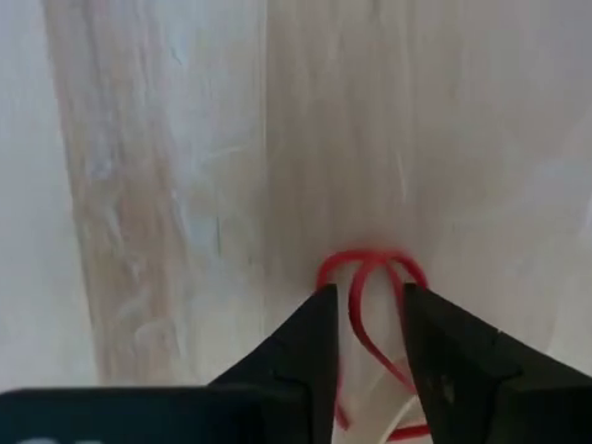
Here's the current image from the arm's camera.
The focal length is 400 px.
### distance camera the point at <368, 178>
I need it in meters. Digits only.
0.102

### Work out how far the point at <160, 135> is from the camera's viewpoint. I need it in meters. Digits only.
0.097

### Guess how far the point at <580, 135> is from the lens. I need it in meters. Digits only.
0.101

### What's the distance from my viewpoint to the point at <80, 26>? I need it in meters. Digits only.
0.089

